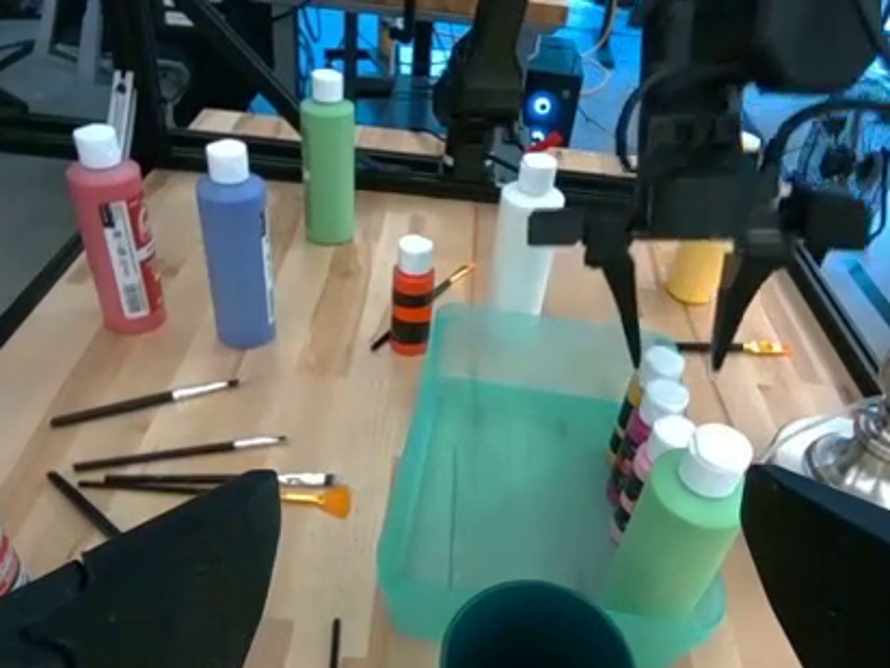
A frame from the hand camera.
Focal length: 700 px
> Give the depth of the small paint bottle at (x=411, y=301) relative to the camera. Answer in cm. Just the number.
55.8
> how long is the red bottle at (x=104, y=174) actually, not in the image
Answer in cm. Just the number.
16.5
> Ignore everything else; how wide is the red bottle at (x=104, y=174)? Answer in cm. Just the number.
4.7
> Estimate the distance from the camera to the white bottle at (x=521, y=262). Answer in cm. Just the number.
56.5
